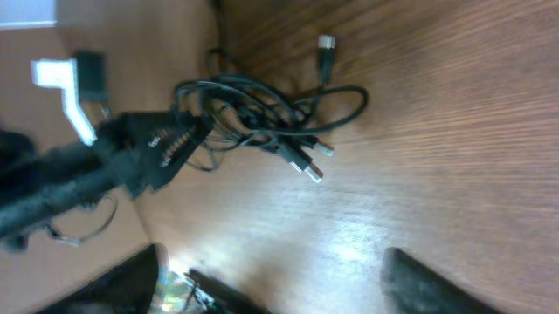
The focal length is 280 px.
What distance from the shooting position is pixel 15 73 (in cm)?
76.1

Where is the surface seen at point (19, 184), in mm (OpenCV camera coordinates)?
(-208, 23, 226)

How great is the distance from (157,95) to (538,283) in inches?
18.83

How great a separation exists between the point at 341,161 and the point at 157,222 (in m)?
0.698

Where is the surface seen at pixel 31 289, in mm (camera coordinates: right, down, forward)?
(-673, 366, 772)

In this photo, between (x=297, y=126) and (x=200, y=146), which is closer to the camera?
(x=297, y=126)

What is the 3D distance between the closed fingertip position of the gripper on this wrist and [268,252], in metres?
0.282

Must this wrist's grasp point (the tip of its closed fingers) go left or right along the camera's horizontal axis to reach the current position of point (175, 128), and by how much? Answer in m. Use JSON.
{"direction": "left", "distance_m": 0.093}

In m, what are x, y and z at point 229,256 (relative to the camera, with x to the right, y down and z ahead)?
(-0.079, 0.167, 0.468)

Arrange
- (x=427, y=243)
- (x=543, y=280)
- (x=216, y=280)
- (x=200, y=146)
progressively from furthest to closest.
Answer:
(x=216, y=280)
(x=200, y=146)
(x=427, y=243)
(x=543, y=280)

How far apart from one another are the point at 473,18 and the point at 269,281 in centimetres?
36.5

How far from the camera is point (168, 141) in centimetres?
25.7

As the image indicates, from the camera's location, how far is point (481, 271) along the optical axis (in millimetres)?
170

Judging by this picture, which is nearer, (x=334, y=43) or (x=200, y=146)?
(x=334, y=43)

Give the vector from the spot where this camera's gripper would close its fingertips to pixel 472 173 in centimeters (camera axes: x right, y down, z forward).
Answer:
(10.8, -2.5, 6.0)

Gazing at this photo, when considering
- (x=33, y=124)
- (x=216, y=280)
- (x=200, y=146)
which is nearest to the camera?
(x=200, y=146)

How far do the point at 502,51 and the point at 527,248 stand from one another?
10.3 cm

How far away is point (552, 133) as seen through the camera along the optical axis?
0.412ft

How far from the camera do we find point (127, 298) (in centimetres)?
7.1

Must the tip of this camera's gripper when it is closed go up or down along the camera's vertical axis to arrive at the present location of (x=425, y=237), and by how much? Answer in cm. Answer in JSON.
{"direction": "down", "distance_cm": 2.0}

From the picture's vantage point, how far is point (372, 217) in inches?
8.55

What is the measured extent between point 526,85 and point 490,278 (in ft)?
0.373

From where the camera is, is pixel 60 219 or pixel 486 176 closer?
pixel 486 176

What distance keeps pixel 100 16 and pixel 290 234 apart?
21.13 inches

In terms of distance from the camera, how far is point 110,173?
25.2 centimetres

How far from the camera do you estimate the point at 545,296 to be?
150 millimetres

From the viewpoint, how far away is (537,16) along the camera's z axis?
11.6 centimetres
